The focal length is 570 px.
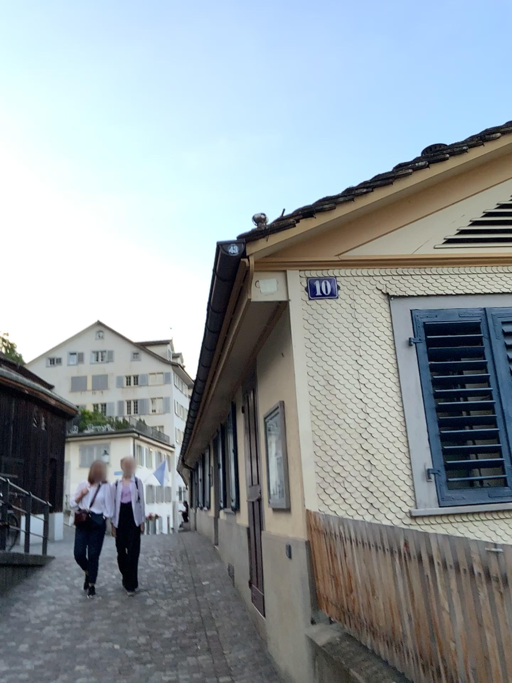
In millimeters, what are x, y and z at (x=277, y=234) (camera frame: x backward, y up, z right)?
(-3736, 652, 147)

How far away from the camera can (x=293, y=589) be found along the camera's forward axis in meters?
3.44

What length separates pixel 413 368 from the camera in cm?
371

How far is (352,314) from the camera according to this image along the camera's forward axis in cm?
380

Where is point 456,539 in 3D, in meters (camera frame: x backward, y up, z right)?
(-1.75, -0.63, 0.62)

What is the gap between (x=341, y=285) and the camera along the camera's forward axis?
12.7 ft

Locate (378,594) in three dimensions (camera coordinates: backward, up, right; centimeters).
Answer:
(-235, -107, 51)

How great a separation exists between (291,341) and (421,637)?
2030 mm

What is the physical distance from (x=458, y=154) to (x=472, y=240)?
1.97ft

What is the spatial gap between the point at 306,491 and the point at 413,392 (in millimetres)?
941

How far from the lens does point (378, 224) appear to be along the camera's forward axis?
13.2 ft

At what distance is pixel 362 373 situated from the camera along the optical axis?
3.70 metres

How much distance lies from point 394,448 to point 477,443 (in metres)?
0.60

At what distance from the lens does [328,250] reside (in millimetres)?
3934

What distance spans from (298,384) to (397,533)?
1.58 meters

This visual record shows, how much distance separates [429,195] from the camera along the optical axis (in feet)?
13.5

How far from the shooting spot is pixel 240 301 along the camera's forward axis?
165 inches
